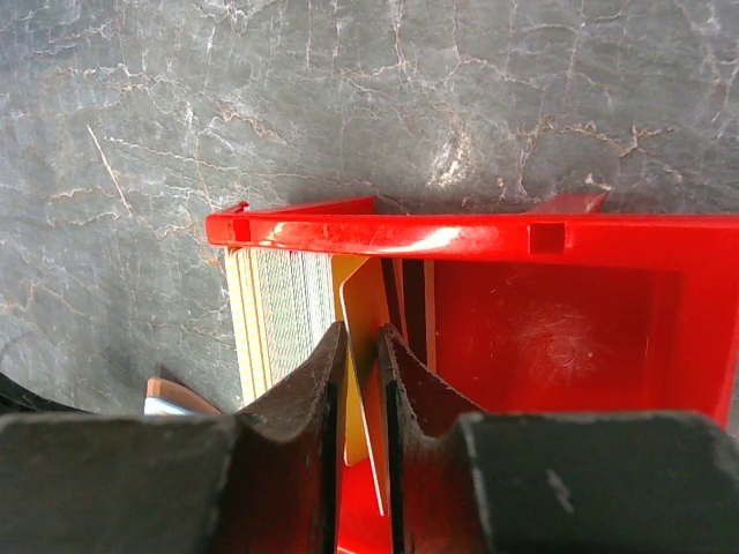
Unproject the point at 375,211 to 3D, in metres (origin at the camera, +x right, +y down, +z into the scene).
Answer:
(0.004, -0.030, 0.204)

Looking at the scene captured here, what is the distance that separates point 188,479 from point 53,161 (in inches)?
15.07

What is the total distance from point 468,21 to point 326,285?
0.366 feet

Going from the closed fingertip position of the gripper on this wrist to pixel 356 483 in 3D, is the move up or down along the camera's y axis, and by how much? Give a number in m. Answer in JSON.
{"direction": "down", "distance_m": 0.061}

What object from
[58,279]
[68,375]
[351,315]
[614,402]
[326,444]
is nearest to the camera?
[326,444]

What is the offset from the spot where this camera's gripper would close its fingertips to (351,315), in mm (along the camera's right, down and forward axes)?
(-2, -7, -18)

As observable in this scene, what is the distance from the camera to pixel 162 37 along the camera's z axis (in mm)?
246

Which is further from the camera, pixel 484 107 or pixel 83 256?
pixel 83 256

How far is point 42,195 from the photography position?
0.349m

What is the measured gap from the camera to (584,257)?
92mm

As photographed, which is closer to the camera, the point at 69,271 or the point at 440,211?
the point at 440,211

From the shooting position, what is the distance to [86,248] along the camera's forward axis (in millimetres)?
335

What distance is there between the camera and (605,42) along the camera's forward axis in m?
0.148

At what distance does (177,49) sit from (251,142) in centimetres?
7.0

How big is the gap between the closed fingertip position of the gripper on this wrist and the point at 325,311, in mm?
20

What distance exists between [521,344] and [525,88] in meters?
0.097

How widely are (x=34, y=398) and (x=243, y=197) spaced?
20.0cm

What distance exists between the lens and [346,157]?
0.206 m

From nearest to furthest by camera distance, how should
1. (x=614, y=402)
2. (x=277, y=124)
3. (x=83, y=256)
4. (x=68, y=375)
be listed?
(x=614, y=402), (x=277, y=124), (x=83, y=256), (x=68, y=375)

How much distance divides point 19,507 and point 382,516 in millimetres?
149

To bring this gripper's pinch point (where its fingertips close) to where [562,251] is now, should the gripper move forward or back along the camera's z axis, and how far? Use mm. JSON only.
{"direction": "back", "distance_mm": 56}

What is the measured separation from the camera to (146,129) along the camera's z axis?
0.886ft

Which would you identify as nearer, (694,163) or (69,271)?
(694,163)

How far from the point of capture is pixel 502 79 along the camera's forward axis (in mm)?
166

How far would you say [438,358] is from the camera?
19.8cm

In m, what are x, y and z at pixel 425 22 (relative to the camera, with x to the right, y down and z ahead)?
(0.023, -0.100, 0.175)

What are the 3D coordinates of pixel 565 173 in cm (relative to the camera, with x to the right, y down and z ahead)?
(7.1, -3.8, 16.2)
